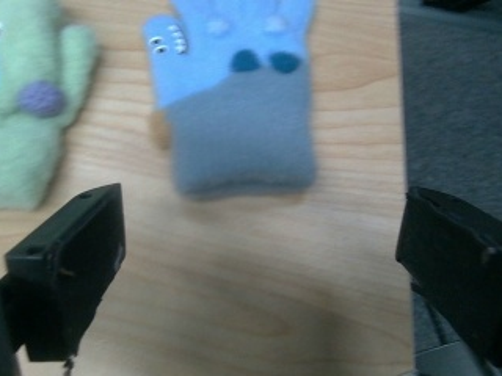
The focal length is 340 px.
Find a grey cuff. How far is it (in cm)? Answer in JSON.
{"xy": [240, 94], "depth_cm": 14.3}
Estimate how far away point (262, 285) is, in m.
0.124
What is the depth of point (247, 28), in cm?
16.4
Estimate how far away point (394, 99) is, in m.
0.160
